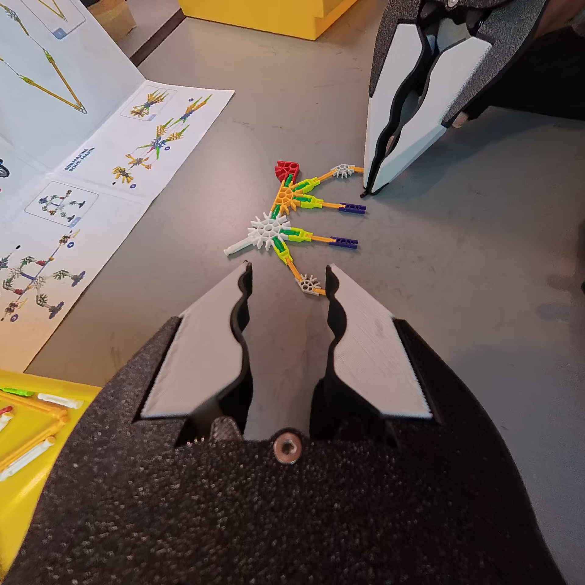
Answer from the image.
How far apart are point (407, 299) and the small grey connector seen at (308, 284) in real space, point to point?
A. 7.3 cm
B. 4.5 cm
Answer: A. 7.3 cm
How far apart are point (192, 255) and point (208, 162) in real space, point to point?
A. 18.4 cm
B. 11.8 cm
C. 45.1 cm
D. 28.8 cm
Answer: B. 11.8 cm
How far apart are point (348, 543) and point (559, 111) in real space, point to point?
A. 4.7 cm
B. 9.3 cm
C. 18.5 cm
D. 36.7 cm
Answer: D. 36.7 cm
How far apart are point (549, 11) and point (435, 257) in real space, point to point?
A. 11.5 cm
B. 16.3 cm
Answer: B. 16.3 cm
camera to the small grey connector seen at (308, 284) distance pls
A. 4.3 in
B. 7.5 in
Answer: B. 7.5 in
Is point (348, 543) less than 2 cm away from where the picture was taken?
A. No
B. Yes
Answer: A. No
